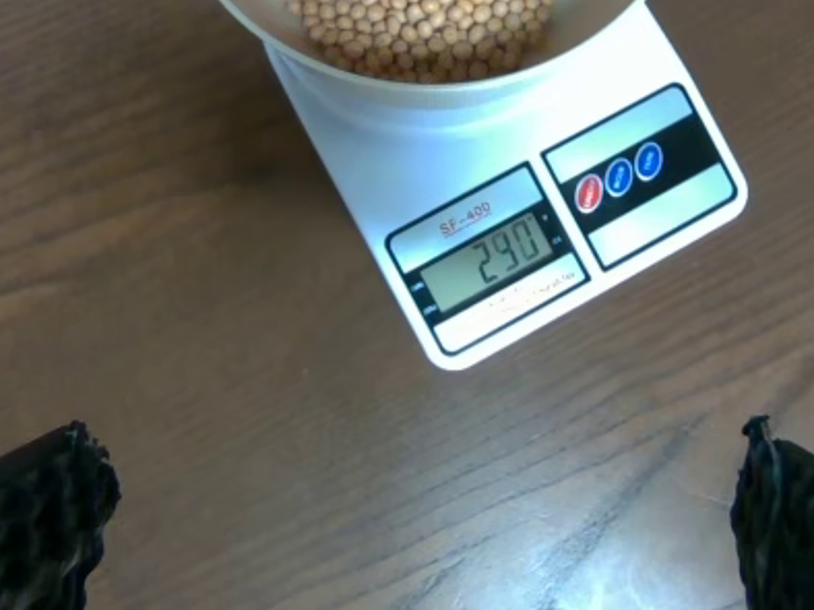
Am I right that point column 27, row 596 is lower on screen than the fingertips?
yes
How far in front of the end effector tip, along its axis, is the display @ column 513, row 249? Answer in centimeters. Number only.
17.2
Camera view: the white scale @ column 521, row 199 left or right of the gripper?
right
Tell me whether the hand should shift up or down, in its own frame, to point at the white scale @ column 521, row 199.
down
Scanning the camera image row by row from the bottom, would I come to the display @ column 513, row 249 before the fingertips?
no
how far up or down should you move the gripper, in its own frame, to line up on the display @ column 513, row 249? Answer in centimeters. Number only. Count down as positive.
+5.1
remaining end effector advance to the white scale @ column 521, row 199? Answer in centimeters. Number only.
18.2
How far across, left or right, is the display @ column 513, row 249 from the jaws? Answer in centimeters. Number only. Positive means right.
+3.4
